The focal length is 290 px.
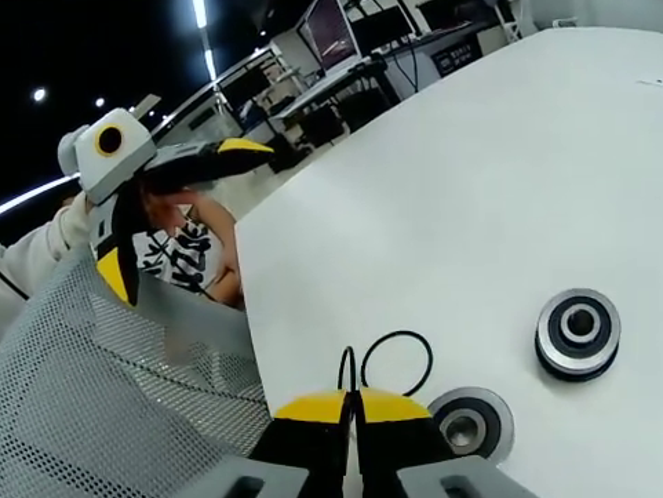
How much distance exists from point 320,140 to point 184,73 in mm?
2942

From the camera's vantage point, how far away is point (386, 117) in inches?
20.34

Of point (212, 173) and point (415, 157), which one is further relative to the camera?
point (415, 157)

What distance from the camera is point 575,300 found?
0.310 ft

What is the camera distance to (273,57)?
4.388m

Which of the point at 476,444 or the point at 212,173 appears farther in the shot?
the point at 212,173

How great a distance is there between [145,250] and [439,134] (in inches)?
27.84

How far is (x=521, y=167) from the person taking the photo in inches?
8.00

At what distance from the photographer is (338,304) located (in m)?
0.214

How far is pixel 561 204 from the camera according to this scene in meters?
0.153

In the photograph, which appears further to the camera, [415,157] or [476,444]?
[415,157]

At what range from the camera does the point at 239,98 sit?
3.275 metres

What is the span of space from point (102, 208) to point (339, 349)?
222mm

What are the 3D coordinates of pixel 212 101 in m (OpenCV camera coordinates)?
(-2.238, -2.755, 4.651)

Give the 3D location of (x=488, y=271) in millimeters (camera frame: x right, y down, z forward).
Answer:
(94, 13, 158)

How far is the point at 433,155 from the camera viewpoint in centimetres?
30.1

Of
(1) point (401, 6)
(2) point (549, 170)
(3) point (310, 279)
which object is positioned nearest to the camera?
(2) point (549, 170)

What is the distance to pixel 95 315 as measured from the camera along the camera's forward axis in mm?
179

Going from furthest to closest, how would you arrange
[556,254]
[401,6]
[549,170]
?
[401,6]
[549,170]
[556,254]

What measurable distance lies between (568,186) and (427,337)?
15.2 cm

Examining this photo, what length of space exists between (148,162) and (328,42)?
73.4cm

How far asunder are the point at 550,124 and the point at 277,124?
13.412ft

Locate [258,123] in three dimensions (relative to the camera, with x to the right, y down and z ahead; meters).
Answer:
(-0.981, -1.667, 3.554)
